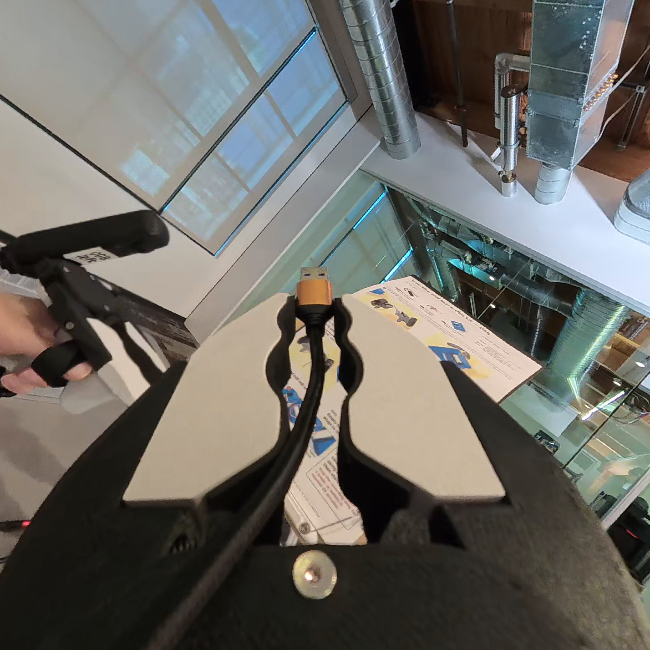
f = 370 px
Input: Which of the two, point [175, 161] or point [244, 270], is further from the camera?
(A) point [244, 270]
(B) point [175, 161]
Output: A
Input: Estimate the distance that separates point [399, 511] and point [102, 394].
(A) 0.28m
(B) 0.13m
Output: A
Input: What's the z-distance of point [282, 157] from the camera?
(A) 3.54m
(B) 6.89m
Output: A
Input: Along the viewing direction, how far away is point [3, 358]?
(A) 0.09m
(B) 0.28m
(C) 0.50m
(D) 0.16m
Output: B
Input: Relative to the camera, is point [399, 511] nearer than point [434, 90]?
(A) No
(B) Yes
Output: B
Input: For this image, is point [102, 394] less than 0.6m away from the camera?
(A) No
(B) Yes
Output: B
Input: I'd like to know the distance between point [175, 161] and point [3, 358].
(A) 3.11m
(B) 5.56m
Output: A
